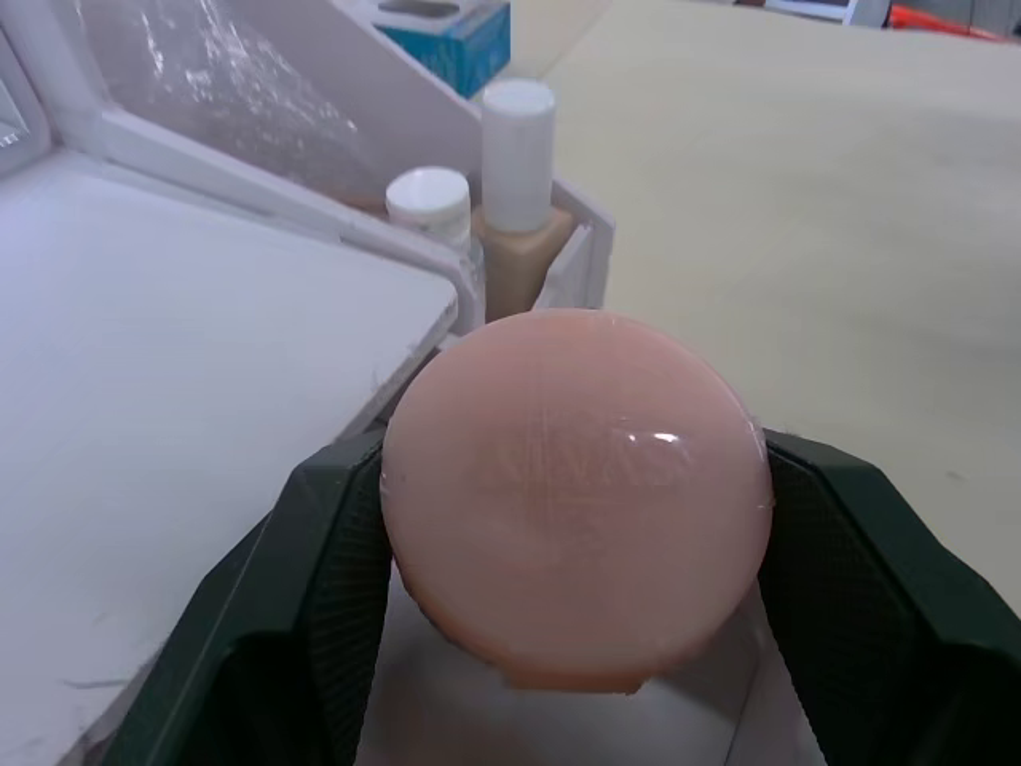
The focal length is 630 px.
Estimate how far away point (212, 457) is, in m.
0.103
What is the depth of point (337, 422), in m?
0.107
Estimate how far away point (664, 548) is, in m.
0.080
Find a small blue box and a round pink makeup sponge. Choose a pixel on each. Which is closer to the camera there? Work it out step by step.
Small blue box: at (458, 39), depth ≈ 43.3 cm
Round pink makeup sponge: at (579, 493), depth ≈ 8.3 cm
Depths: 8.3 < 43.3
Closer to the camera: round pink makeup sponge
